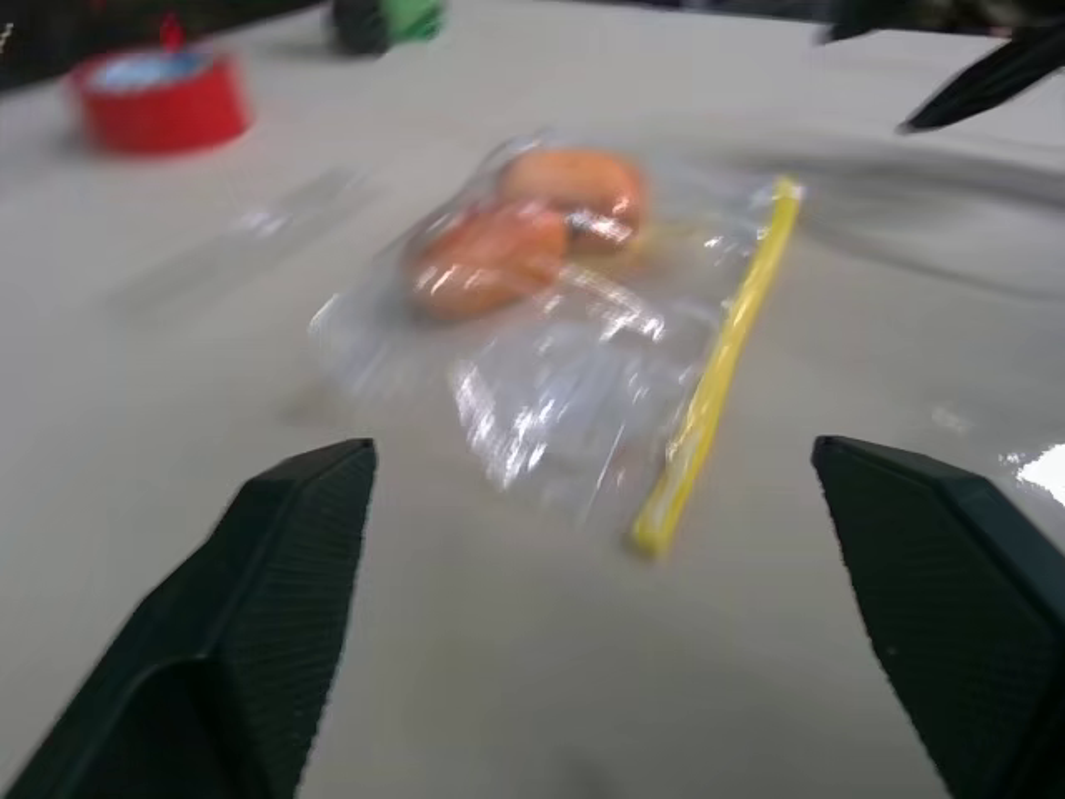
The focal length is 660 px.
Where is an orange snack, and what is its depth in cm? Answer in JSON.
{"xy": [501, 253], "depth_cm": 28.0}
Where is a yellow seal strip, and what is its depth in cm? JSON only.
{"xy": [656, 523], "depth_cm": 19.1}
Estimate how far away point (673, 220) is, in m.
0.324
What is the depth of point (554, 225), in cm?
29.3
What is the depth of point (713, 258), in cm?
29.5
